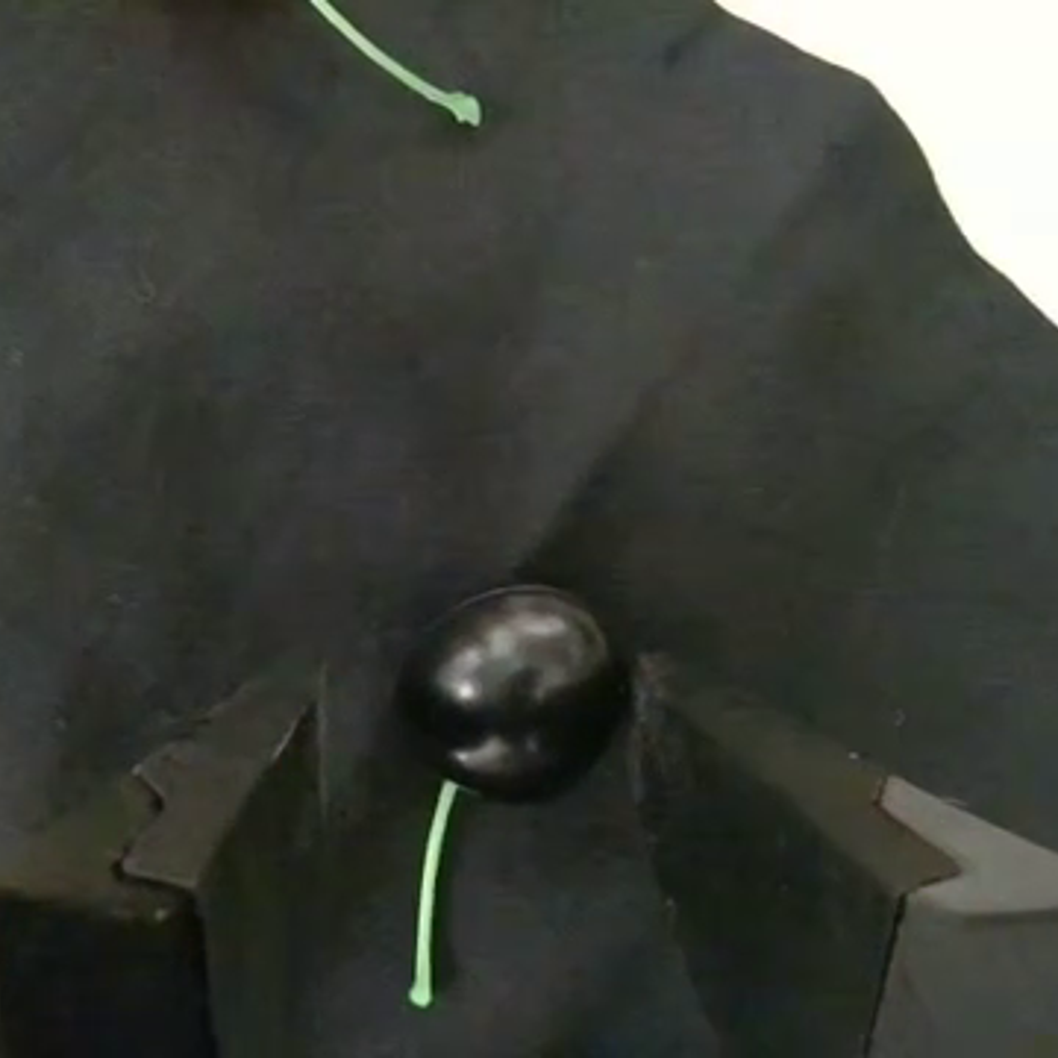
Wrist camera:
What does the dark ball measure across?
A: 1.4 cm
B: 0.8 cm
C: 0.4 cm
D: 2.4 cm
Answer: D
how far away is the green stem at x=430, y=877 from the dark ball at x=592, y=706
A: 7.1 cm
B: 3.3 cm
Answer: B
